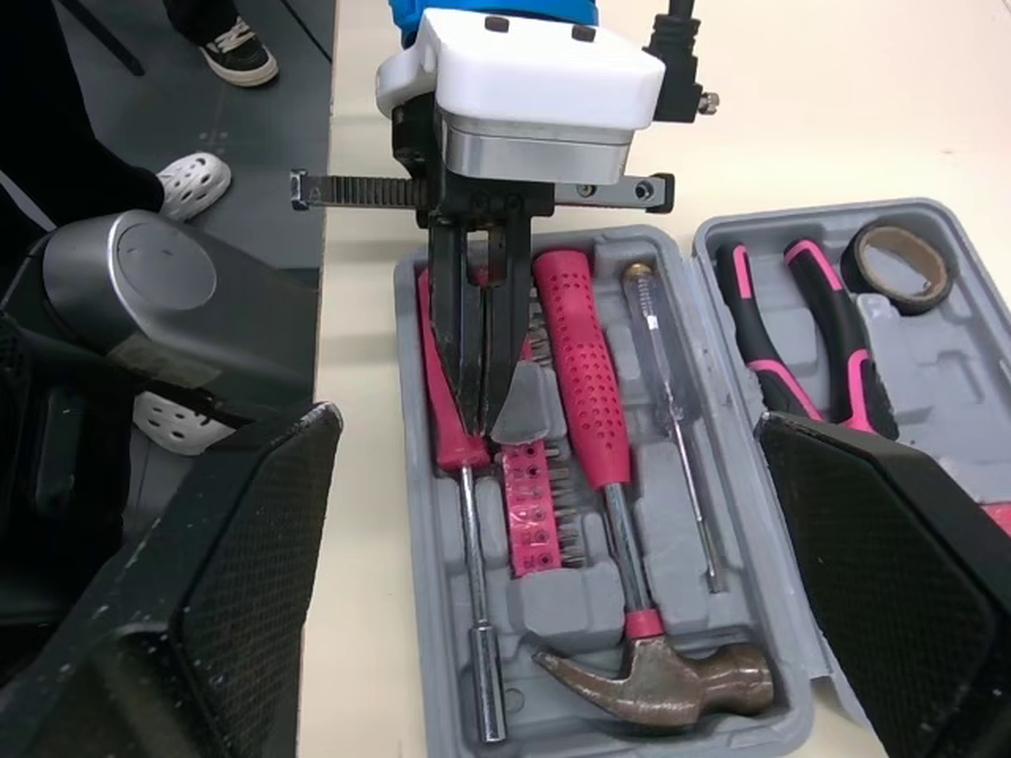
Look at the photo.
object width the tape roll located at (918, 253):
4.3 cm
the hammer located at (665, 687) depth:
18.9 cm
